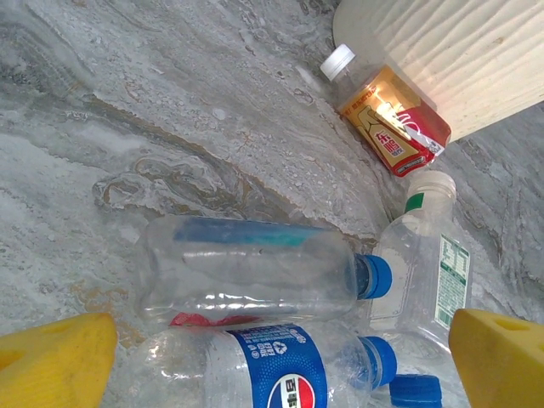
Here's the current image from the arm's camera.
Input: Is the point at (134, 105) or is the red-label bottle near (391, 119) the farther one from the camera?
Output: the red-label bottle near (391, 119)
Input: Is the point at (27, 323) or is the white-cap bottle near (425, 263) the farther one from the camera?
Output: the white-cap bottle near (425, 263)
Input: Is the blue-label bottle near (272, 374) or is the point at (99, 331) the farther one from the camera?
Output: the blue-label bottle near (272, 374)
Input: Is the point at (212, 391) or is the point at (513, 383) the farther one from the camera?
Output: the point at (212, 391)
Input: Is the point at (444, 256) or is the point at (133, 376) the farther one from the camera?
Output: the point at (444, 256)
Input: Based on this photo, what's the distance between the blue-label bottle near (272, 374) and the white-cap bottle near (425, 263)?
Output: ~5.4 inches
